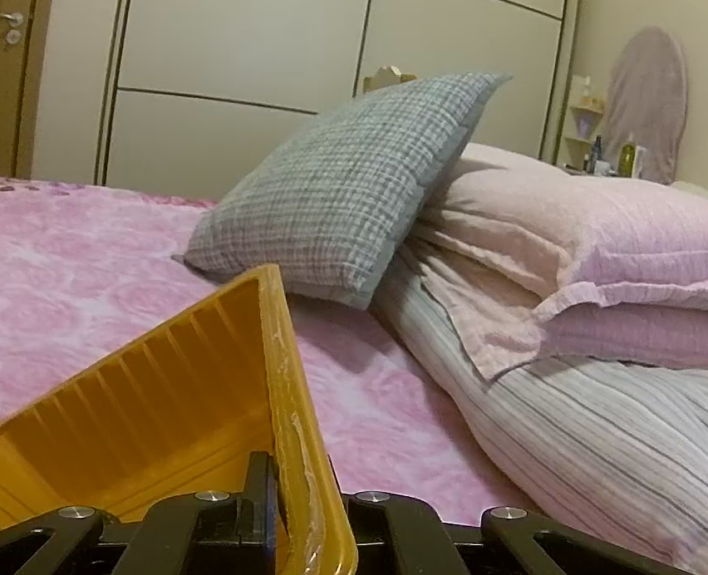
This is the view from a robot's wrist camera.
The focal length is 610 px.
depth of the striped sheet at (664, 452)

32.8 centimetres

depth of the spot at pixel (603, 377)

43.3 centimetres

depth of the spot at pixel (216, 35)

208.9 centimetres

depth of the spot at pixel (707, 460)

32.0 centimetres

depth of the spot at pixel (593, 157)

220.3 centimetres

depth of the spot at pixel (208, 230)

84.2 centimetres

